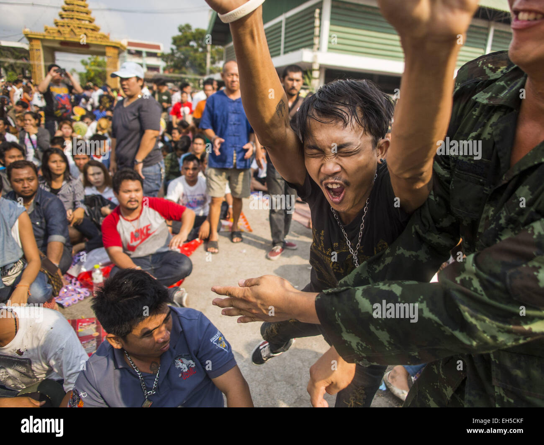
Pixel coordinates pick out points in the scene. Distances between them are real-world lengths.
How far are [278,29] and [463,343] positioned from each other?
13.7 m

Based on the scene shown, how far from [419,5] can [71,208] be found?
509 centimetres

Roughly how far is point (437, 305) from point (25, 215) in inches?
142

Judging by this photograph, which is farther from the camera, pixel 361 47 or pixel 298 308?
pixel 361 47

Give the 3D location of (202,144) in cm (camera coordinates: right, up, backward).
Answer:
(-124, 138, -644)

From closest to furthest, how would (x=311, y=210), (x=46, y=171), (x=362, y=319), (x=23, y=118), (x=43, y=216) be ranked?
(x=362, y=319), (x=311, y=210), (x=43, y=216), (x=46, y=171), (x=23, y=118)

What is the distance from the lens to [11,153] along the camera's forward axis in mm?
4934

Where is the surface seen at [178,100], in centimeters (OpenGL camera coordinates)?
(-338, 442, -1312)

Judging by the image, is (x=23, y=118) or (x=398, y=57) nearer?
(x=23, y=118)

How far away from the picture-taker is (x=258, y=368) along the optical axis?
111 inches

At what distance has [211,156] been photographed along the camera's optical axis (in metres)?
4.89

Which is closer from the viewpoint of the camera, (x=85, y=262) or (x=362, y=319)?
(x=362, y=319)

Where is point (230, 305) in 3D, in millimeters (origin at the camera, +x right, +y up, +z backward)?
(-149, -299, -1308)

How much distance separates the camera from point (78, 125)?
8.89 meters

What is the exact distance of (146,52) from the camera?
56.7m

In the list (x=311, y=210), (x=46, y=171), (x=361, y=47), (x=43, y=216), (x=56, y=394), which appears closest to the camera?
(x=311, y=210)

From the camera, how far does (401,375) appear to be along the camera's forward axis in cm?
262

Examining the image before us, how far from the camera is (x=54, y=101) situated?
879 cm

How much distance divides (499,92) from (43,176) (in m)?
5.25

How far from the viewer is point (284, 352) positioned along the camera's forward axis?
2773mm

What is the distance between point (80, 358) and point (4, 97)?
10.9m

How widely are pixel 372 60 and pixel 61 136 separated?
8.33 meters

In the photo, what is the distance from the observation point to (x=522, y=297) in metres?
0.85
